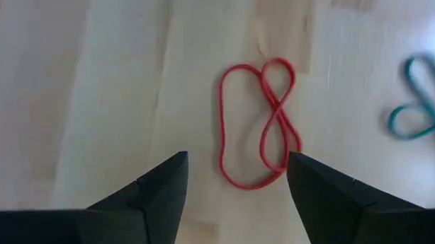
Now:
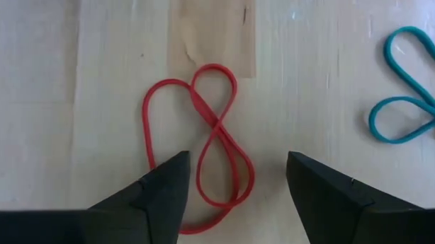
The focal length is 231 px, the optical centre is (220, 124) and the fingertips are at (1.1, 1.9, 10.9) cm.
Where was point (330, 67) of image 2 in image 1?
[364, 76]
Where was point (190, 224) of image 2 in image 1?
[250, 181]
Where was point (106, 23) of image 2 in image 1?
[196, 13]
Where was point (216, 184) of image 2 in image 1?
[272, 153]
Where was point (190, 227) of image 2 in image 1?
[250, 184]
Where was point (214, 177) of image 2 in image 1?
[272, 147]
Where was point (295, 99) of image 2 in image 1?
[336, 96]
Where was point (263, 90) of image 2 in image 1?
[314, 84]
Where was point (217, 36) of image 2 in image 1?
[283, 37]
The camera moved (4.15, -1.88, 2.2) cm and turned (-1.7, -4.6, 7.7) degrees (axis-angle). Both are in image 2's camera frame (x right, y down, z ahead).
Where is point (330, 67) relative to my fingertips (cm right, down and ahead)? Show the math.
In image 1: (364, 76)
Lens distortion: small
Without the rotation = (364, 76) rotated by (1.7, 4.6, -7.7) degrees = (384, 45)
Shift in x = 384 - 330 = 54 px
Pixels from centre = 384 - 220 = 164 px
Depth = (focal length * move right - pixels from centre * move ahead) / shift = (231 * 4.15 - 164 * 2.2) / 54 = (958.65 - 360.8) / 54 = 597.85 / 54 = 11.1 cm
Right of the camera = (x - centre x) * depth / focal length = (330 - 220) * 11.1 / 231 = 5.3 cm
Down from the camera = (y - centre y) * depth / focal length = (67 - 124) * 11.1 / 231 = -2.7 cm
Offset = (right, down, depth) - fingertips = (5.3, -2.7, 11.1) - (1.1, 1.9, 10.9) = (4.2, -4.6, 0.2) cm
Between the fingers? no
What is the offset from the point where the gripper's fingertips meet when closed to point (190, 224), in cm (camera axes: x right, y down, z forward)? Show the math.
In image 1: (250, 181)
Lens distortion: small
Without the rotation = (250, 181) rotated by (1.7, 4.6, -7.7) degrees = (276, 169)
Shift in x = 276 - 190 = 86 px
Pixels from centre = 276 - 220 = 56 px
Depth = (focal length * move right - pixels from centre * move ahead) / shift = (231 * 4.15 - 56 * 2.2) / 86 = (958.65 - 123.2) / 86 = 835.45 / 86 = 9.7 cm
Right of the camera = (x - centre x) * depth / focal length = (190 - 220) * 9.7 / 231 = -1.3 cm
Down from the camera = (y - centre y) * depth / focal length = (224 - 124) * 9.7 / 231 = 4.2 cm
Offset = (right, down, depth) - fingertips = (-1.3, 4.2, 9.7) - (1.1, 1.9, 10.9) = (-2.4, 2.3, -1.2) cm
Between the fingers? no
